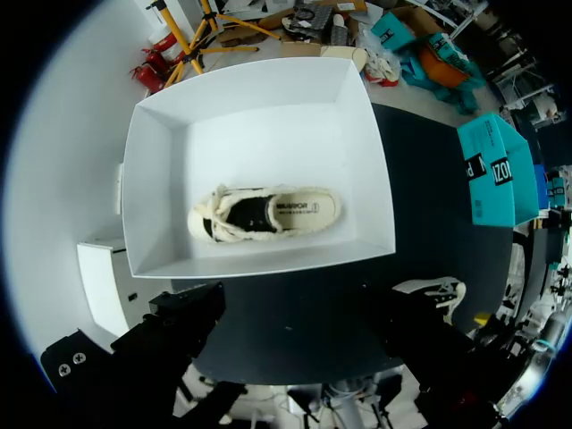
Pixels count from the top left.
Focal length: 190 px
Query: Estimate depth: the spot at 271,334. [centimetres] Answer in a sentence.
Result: The z-distance from the camera to the spot at 271,334 is 34.5 cm.
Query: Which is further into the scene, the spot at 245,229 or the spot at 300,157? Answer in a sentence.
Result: Comparing how far the spot at 245,229 and the spot at 300,157 are from the camera, the farther is the spot at 300,157.
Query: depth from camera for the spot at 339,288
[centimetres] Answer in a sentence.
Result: In camera coordinates, the spot at 339,288 has a depth of 34.5 cm.
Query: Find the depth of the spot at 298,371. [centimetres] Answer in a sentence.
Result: Along the camera's viewing axis, the spot at 298,371 is 34.7 cm out.
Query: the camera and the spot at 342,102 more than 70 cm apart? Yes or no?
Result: no
